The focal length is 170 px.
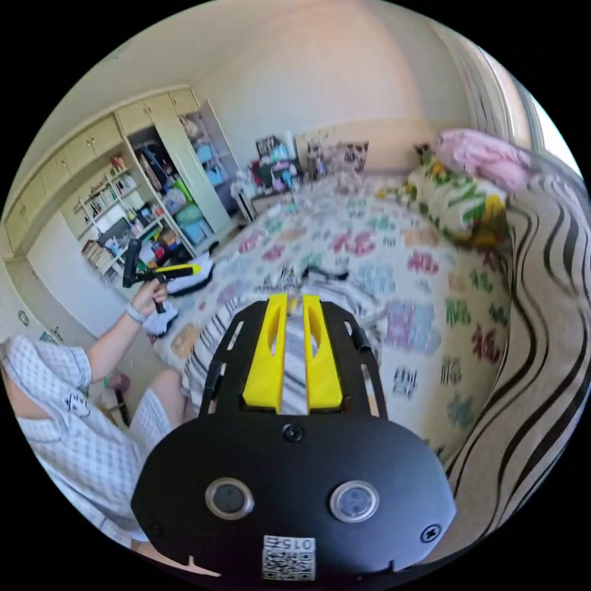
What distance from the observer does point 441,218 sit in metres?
0.549

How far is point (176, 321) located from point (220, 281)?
0.300 metres

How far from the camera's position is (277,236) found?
0.957m

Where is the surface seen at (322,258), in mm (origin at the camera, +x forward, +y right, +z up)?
(687, 106, 176)

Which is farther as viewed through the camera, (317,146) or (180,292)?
(317,146)

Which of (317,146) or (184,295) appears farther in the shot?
(317,146)

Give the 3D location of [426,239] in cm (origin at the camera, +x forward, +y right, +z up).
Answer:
(58.3, 54.3, 26.2)

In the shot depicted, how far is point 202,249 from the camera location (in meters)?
2.522

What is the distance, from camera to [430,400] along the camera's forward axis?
10.73 inches

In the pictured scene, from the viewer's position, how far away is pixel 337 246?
71.5 centimetres

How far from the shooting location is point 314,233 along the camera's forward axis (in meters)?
0.854

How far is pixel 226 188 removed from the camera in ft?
8.825

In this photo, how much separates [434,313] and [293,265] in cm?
54.0

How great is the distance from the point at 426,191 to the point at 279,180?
5.300 ft

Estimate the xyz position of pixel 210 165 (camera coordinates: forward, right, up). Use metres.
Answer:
(2.266, -1.518, 2.388)

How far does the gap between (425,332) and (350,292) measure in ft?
0.826

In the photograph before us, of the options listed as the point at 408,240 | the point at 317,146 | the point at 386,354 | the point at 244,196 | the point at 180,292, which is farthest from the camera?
the point at 244,196

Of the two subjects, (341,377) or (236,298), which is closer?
(341,377)

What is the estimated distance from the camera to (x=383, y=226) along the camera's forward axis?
28.22 inches

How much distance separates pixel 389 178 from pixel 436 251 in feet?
3.737

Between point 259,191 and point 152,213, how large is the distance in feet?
5.324

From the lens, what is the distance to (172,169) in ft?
5.974

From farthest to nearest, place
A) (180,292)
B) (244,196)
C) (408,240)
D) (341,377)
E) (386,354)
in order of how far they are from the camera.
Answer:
(244,196) → (180,292) → (408,240) → (386,354) → (341,377)
